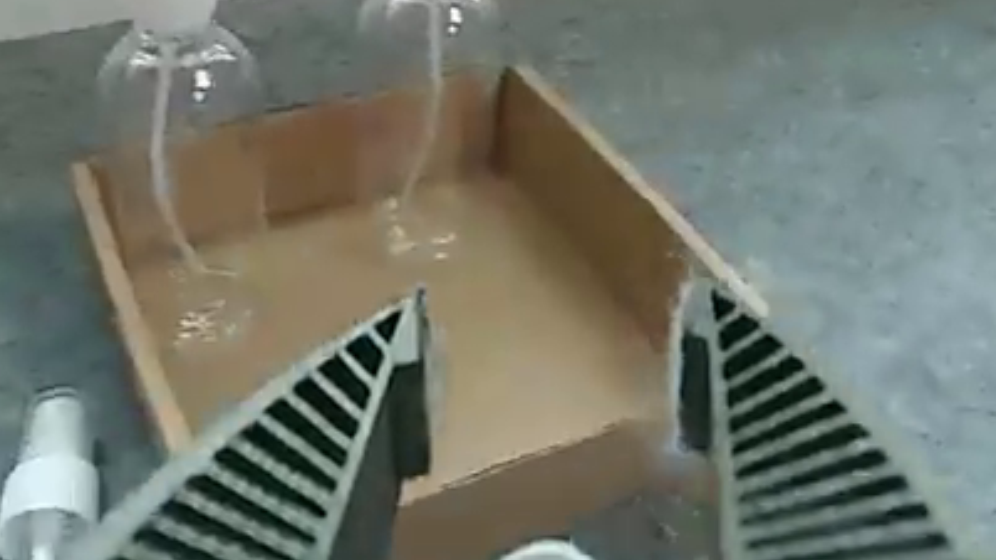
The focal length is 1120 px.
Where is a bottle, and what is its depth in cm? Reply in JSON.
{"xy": [427, 23], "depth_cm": 31.5}
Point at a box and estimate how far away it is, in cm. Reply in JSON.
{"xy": [553, 306], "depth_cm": 34.9}
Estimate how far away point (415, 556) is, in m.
0.26
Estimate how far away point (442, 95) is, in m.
0.34
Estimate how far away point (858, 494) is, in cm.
9.3
